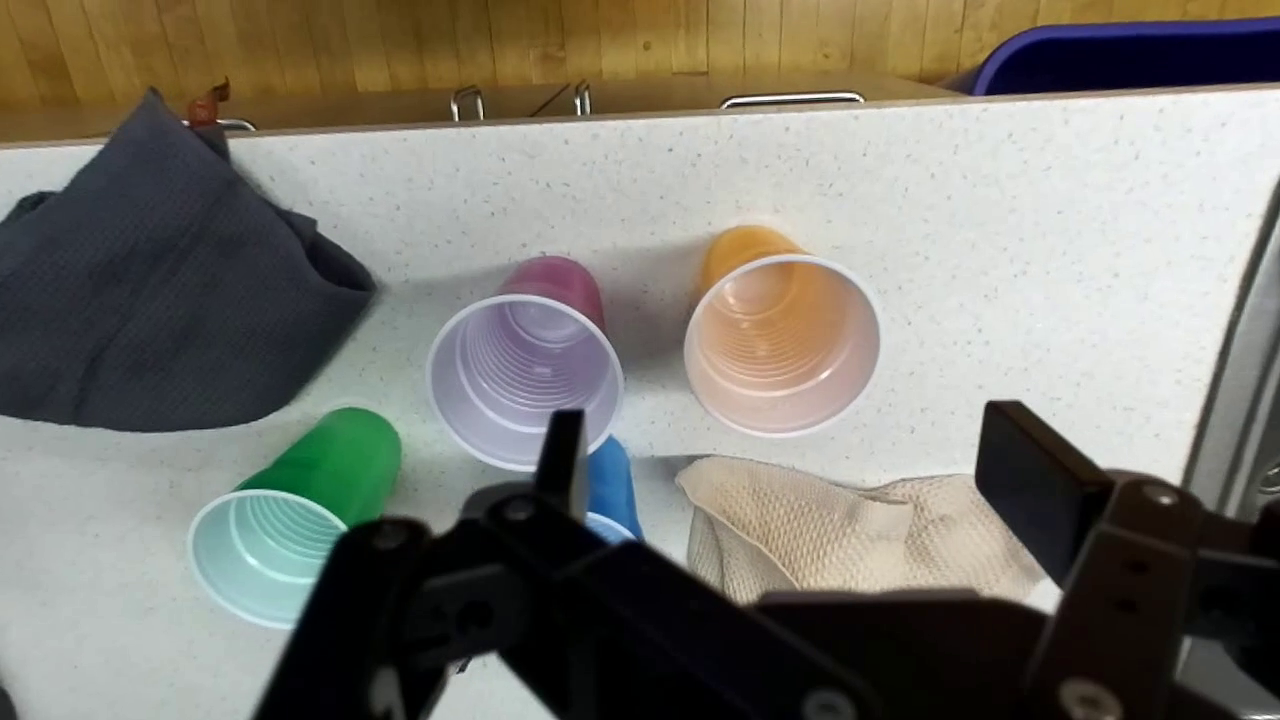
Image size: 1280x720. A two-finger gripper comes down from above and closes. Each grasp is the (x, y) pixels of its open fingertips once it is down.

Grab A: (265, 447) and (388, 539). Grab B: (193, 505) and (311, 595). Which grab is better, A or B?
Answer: B

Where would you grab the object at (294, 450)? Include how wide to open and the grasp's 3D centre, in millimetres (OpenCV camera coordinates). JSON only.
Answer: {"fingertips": [[203, 484], [326, 579]], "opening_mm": 86, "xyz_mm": [-212, 97, 412]}

